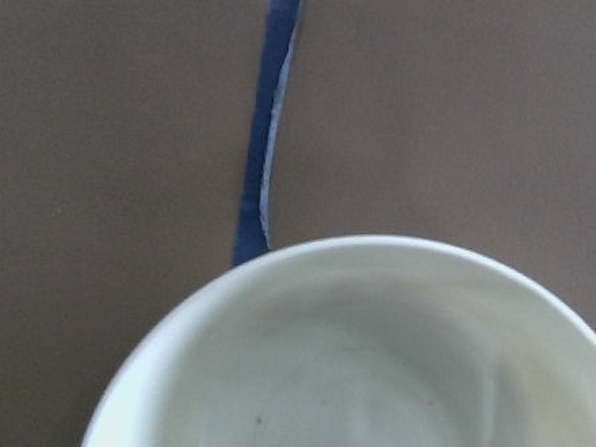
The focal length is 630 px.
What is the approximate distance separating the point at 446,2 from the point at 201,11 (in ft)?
0.220

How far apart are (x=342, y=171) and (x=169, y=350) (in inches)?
2.56

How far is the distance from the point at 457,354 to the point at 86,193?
0.110 metres

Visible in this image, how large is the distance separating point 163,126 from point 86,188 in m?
0.027

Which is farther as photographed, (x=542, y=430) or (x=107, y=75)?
(x=107, y=75)

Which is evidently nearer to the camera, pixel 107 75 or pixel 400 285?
pixel 400 285

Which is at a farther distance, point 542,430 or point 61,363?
point 61,363

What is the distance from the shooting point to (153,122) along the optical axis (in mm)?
177

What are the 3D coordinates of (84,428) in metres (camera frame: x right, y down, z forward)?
(-0.059, 0.057, 0.177)

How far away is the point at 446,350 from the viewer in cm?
16.2

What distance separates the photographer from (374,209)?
17.2 cm

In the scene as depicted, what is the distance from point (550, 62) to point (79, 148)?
0.431 feet

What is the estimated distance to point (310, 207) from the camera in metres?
0.173

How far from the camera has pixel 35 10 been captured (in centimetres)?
18.1

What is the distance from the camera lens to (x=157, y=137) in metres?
0.177

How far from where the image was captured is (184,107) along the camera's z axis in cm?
17.7

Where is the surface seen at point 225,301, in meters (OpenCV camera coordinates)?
(-0.018, 0.019, 0.157)

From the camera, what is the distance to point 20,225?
0.590 feet

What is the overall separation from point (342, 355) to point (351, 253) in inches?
1.21

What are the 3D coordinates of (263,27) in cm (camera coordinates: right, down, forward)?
(-0.9, -5.4, 17.5)

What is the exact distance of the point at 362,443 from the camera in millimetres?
168
